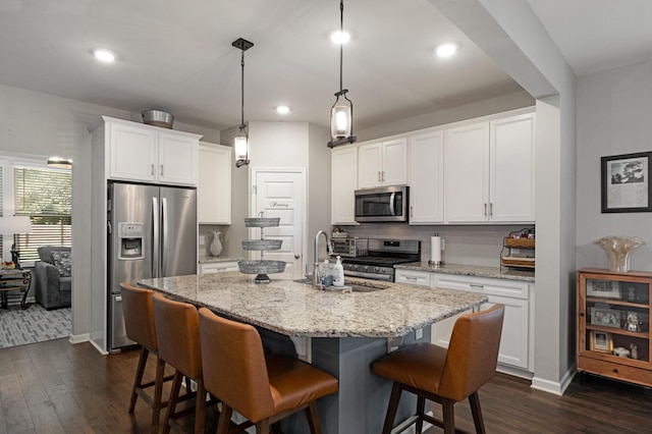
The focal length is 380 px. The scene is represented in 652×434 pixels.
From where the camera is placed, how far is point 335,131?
6.93 ft

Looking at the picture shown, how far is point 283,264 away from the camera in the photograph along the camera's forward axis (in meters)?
2.67

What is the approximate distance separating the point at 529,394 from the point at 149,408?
2814mm

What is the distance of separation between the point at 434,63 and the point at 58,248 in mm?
6694

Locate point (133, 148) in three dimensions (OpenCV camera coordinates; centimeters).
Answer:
(-202, -72, 396)

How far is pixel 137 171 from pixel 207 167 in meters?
1.00

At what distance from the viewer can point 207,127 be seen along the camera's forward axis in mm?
5203

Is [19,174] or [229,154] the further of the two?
[19,174]

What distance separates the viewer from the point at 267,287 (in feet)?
8.21

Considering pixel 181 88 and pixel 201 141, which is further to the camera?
pixel 201 141

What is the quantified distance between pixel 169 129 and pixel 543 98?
3.72 m

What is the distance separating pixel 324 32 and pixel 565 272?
2.68 metres

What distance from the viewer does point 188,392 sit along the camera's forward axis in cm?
264

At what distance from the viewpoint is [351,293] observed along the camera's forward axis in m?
2.25

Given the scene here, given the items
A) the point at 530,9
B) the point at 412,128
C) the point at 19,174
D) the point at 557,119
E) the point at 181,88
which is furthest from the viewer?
the point at 19,174

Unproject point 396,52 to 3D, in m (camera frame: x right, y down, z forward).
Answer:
(0.55, -1.29, 2.94)

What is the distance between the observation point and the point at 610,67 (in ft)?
10.4

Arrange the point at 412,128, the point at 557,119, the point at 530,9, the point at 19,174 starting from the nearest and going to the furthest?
the point at 530,9
the point at 557,119
the point at 412,128
the point at 19,174

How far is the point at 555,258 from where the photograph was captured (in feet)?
9.58

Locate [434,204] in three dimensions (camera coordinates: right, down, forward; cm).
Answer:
(117, -14, 404)

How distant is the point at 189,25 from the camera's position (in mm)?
2578

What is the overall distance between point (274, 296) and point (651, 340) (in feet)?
9.16

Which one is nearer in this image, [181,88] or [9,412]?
[9,412]
